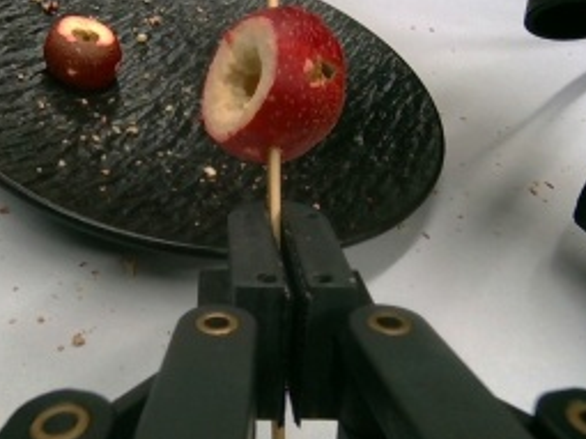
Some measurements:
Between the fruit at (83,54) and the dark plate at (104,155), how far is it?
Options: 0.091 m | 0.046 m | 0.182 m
0.046 m

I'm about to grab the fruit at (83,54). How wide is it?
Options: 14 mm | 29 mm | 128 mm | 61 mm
29 mm

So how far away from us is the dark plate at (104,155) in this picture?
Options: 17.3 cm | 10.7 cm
17.3 cm

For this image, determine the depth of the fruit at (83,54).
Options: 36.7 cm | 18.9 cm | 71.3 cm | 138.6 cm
18.9 cm

